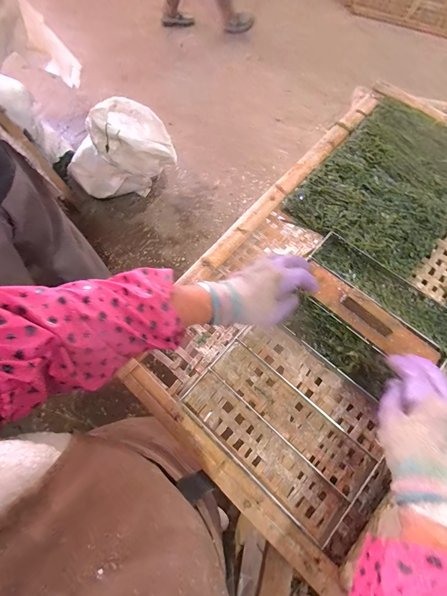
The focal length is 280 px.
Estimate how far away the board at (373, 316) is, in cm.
40.1
